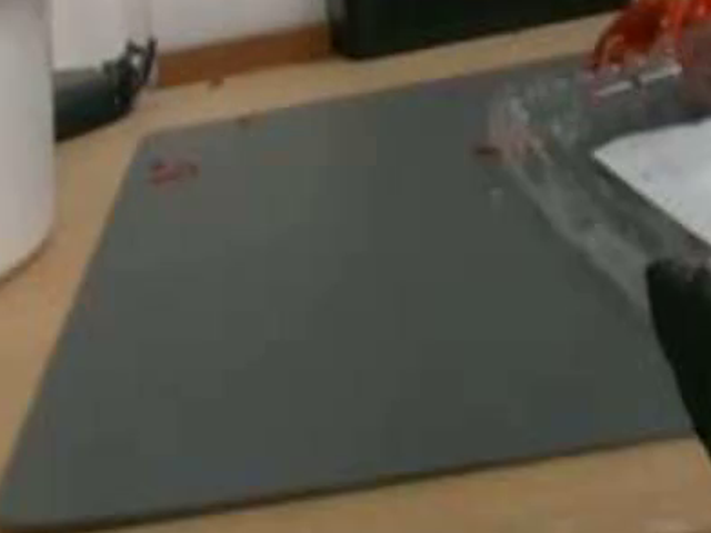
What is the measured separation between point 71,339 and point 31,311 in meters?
0.045

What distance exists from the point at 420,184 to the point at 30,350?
167 millimetres

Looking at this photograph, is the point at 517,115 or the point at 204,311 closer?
the point at 204,311

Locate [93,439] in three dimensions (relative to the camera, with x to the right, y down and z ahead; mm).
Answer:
(-65, 32, 214)

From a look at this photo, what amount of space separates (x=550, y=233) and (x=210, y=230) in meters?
0.134

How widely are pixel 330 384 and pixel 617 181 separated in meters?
0.145

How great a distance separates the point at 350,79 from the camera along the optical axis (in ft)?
2.096

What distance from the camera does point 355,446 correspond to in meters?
0.200

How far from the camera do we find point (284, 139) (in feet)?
1.566

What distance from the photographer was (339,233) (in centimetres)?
32.9

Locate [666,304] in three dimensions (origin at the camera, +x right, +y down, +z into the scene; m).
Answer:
(0.039, 0.004, 0.124)

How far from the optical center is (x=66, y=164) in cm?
51.8

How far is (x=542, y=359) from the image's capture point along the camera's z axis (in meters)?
0.225

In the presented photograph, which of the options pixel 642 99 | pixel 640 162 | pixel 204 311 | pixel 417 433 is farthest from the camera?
pixel 642 99

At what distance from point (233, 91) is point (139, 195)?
257 mm

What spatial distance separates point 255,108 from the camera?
1.936 ft

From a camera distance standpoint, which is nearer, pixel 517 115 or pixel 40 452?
pixel 40 452

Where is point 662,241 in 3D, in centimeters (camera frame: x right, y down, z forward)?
(8.5, -0.6, 27.1)

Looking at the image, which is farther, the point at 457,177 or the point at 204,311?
the point at 457,177

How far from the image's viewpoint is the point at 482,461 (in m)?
0.190

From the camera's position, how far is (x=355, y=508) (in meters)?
0.182

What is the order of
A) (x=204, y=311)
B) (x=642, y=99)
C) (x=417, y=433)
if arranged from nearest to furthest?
(x=417, y=433), (x=204, y=311), (x=642, y=99)
